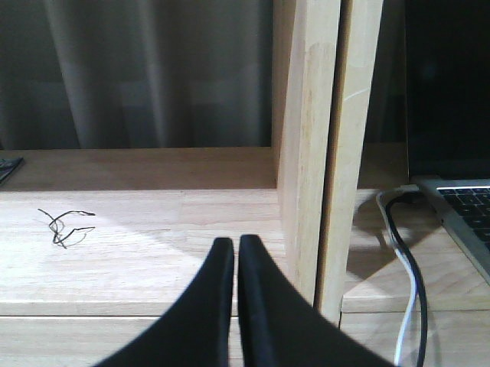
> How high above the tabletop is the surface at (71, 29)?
16.6 cm
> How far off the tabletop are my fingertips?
15.2 cm
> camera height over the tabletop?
23.3 cm
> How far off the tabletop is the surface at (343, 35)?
20.0 cm
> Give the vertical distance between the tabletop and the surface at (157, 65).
11.0 cm
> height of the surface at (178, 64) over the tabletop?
11.2 cm
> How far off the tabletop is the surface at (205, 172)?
0.0 cm
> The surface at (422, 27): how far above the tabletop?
17.3 cm
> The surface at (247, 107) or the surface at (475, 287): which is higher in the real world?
the surface at (247, 107)
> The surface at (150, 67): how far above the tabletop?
10.8 cm
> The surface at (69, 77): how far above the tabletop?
9.6 cm
